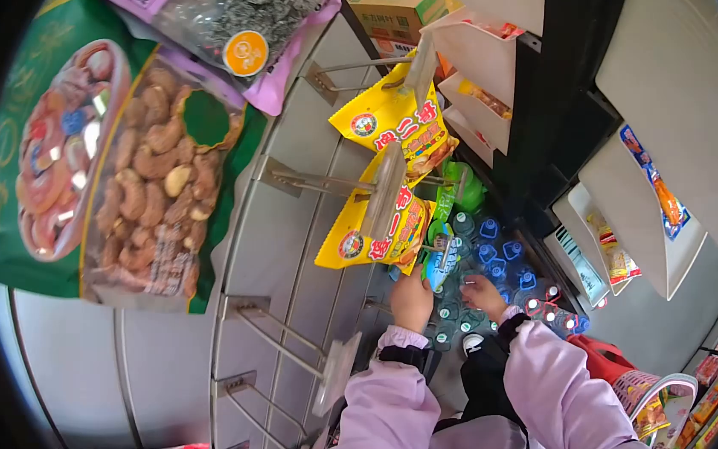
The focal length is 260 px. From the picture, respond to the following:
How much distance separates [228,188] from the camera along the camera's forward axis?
0.179 meters

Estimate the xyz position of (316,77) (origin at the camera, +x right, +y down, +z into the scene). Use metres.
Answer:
(-0.047, -0.153, 0.243)

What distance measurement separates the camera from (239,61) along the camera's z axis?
0.470 ft

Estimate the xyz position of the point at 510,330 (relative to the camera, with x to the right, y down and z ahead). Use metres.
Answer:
(0.242, 0.177, 0.351)

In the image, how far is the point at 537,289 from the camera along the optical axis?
0.852 meters

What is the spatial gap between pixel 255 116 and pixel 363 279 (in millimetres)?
341

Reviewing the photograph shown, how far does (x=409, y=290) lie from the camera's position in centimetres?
38.5

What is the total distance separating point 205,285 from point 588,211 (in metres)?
0.713

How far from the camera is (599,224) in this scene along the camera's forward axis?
0.406 m

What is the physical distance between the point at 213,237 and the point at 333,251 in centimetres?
10.2

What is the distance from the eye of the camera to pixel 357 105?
239 mm

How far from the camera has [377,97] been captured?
23.7 centimetres

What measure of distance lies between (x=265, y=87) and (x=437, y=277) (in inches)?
18.51

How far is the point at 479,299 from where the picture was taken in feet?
1.426

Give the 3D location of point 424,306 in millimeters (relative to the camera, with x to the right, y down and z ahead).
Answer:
(96, 122, 370)

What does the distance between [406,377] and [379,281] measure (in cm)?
26.5

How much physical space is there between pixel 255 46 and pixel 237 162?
0.088 metres

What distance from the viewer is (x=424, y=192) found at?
60.0 cm
